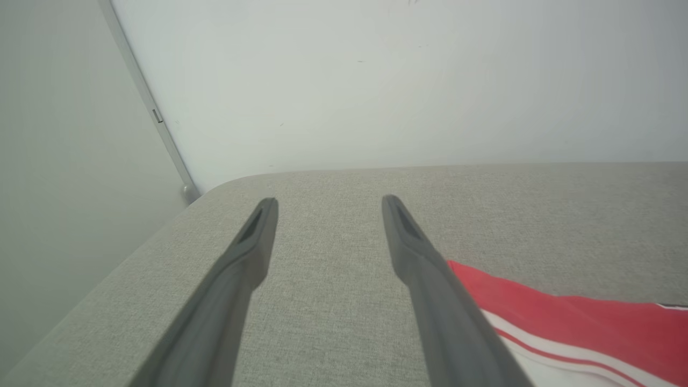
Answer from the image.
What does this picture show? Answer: Two grey gripper fingers point out over a grey fabric-like surface, with a red and white cloth at the lower right and a pale wall behind.
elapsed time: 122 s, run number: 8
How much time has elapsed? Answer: The elapsed time is 122 s.
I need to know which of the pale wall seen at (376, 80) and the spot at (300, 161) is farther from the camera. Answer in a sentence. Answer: Measured from the camera, the farther of the pale wall seen at (376, 80) and the spot at (300, 161) is the spot at (300, 161).
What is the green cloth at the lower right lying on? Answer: The cloth is red and white, not green; it's on a grey surface.
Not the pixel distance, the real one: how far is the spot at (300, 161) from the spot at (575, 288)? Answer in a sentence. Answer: The actual distance between the spot at (300, 161) and the spot at (575, 288) is close to 59.2 cm.
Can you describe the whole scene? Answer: A plain grey surface with a woven look fills much of the view, with a pale wall behind it and a pale panel on the left. A red cloth with white areas lies at the lower right. Two grey gripper fingers reach in from the bottom edge.
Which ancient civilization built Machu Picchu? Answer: Machu Picchu was built by the Inca in the 15th century.
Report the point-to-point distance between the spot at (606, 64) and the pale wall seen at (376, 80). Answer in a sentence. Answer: Measured point to point, the spot at (606, 64) and the pale wall seen at (376, 80) are 41.5 cm apart.
